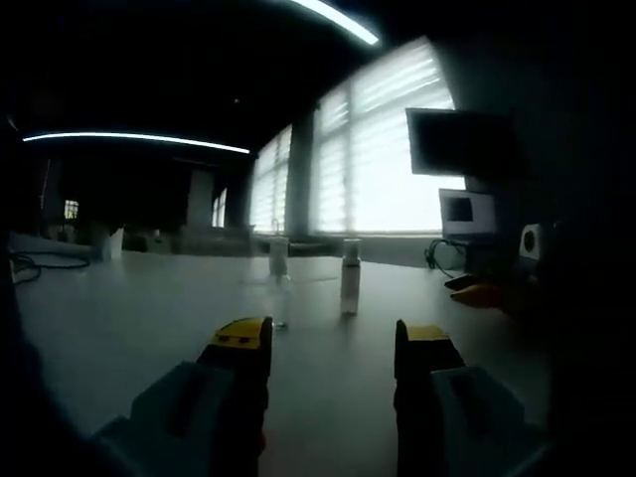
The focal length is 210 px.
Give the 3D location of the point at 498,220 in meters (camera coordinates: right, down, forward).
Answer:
(0.915, -0.061, 0.808)

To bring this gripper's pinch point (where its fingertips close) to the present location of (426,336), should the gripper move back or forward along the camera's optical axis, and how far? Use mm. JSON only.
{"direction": "back", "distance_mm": 43}

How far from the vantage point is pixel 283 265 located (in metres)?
0.272

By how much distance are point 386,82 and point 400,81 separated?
0.180 m

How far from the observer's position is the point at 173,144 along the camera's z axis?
2872 millimetres

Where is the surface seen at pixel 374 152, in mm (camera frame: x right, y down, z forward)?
(462, -698, 1731)

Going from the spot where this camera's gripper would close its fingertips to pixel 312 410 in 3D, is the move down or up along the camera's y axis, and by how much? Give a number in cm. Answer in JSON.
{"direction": "down", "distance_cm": 7.9}

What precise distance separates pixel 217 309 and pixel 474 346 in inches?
15.48

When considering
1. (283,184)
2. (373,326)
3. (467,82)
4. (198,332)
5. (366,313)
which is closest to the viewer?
(198,332)

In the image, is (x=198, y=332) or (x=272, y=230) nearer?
(x=198, y=332)

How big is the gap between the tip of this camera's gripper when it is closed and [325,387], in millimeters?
84

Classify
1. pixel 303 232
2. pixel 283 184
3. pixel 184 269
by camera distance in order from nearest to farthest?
pixel 184 269 → pixel 303 232 → pixel 283 184

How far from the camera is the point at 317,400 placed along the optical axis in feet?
0.407

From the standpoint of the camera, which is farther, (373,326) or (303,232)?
(303,232)

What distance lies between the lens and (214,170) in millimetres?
4346

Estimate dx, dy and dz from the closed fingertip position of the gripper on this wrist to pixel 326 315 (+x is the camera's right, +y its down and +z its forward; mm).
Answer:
(11, 91, 214)

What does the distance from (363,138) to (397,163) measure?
0.493 meters

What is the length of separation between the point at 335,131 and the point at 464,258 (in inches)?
73.33

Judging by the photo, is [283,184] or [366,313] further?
[283,184]

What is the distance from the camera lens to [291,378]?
0.155 m

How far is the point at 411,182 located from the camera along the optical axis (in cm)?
142.6

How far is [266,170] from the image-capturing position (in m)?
3.705

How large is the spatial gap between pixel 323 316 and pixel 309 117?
2895 millimetres

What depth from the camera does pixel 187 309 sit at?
0.292 meters

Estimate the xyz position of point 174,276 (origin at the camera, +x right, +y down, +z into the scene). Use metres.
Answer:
(-0.463, 0.141, 0.536)

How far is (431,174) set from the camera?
86.6cm

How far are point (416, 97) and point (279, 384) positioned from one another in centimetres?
188.3
